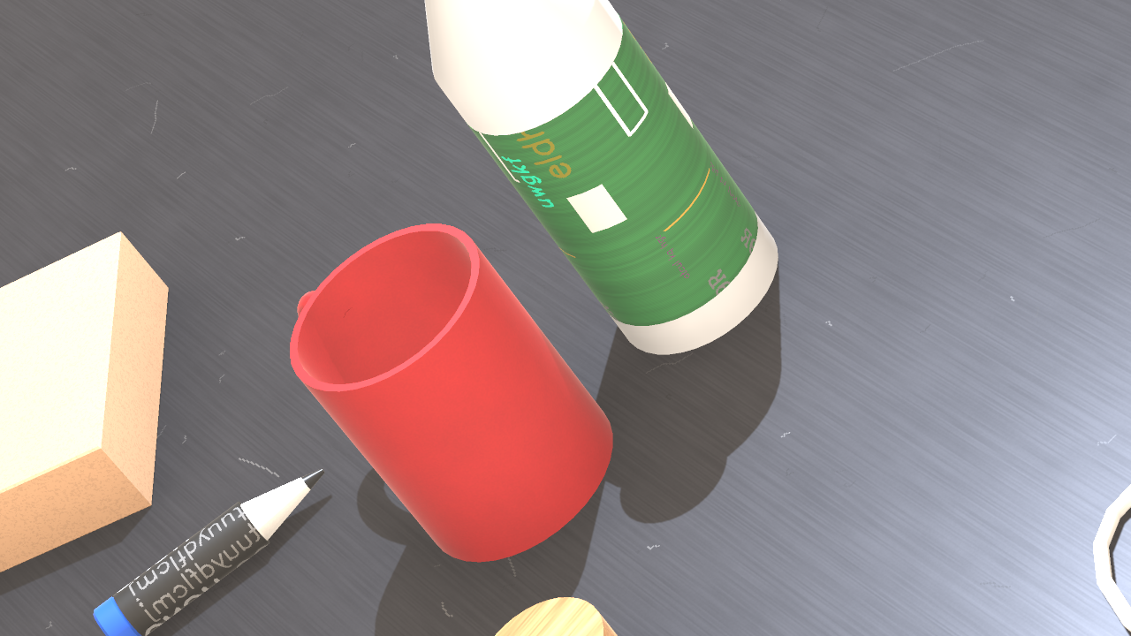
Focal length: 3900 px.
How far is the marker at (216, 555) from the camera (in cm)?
132.6
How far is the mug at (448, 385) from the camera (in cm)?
129.2
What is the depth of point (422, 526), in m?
1.303
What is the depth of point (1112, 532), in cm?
115.0
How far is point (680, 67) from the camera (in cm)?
143.0
